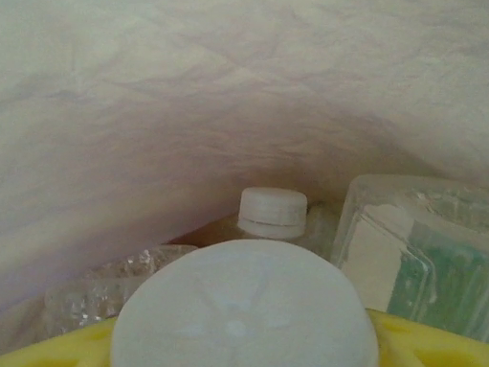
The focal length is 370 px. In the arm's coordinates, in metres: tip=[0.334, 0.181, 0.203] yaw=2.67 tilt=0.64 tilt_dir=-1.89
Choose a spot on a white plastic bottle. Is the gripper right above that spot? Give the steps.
White plastic bottle: pixel (244, 327)
Where the gripper would land: (246, 329)
Offset right in the image ~ 0.003 m
Offset up in the image ~ 0.005 m
Image right, in the arm's axes = (cos(yaw), sin(yaw)) = (cos(2.67), sin(2.67)) = (-0.891, 0.454)
Image up, in the arm's axes = (-sin(yaw), cos(yaw)) = (-0.454, -0.891)
Move = offset right * image right + offset up * image up = 0.003 * (-0.891, 0.454) + 0.005 * (-0.454, -0.891) = (-0.005, -0.003) m
New position = tip + move = (0.334, 0.181) + (-0.005, -0.003) = (0.329, 0.178) m
Length of the move = sqrt((-0.005)**2 + (-0.003)**2) = 0.006 m
Lined up (within 0.02 m)? 0.006 < 0.02, so yes
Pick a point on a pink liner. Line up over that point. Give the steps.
Pink liner: pixel (169, 96)
Where the gripper would land: (246, 329)
Offset right in the image ~ -0.013 m
Offset up in the image ~ 0.055 m
Image right, in the arm's axes = (cos(yaw), sin(yaw)) = (cos(2.67), sin(2.67)) = (-0.891, 0.454)
Image up, in the arm's axes = (-sin(yaw), cos(yaw)) = (-0.454, -0.891)
Move = offset right * image right + offset up * image up = -0.013 * (-0.891, 0.454) + 0.055 * (-0.454, -0.891) = (-0.013, -0.055) m
New position = tip + move = (0.334, 0.181) + (-0.013, -0.055) = (0.321, 0.126) m
Length of the move = sqrt((-0.013)**2 + (-0.055)**2) = 0.057 m
Lined up already (within 0.02 m)? 0.057 >= 0.02, so no
